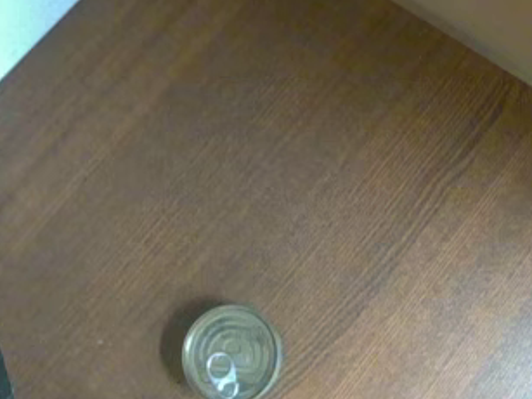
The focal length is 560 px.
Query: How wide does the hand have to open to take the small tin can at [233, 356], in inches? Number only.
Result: 2.9
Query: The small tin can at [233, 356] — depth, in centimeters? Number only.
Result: 43.5
